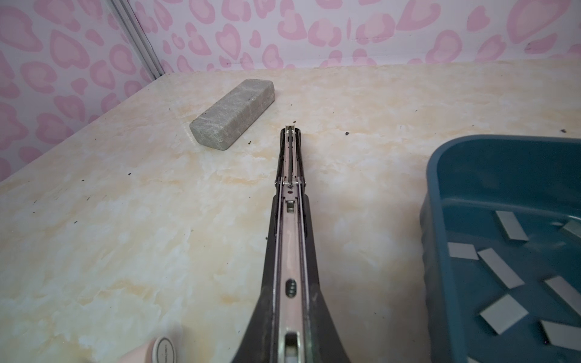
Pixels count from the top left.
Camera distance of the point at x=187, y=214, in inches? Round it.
About 10 inches from the camera.

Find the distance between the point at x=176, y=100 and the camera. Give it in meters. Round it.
It's 0.47 meters away.

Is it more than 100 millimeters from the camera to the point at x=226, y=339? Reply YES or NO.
YES

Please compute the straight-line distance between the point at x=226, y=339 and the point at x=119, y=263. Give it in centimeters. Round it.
About 15 centimeters, straight-line.

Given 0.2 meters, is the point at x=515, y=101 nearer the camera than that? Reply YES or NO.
NO

